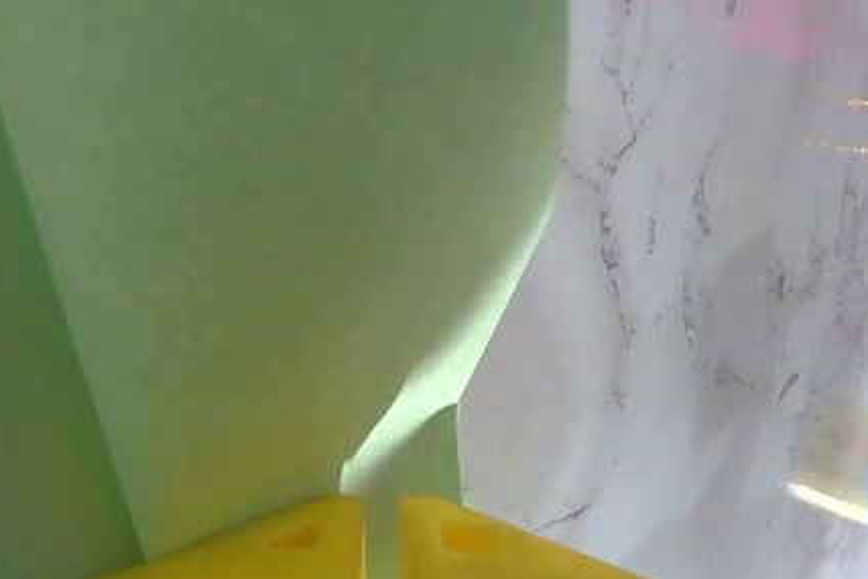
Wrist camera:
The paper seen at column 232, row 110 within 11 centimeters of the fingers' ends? Yes
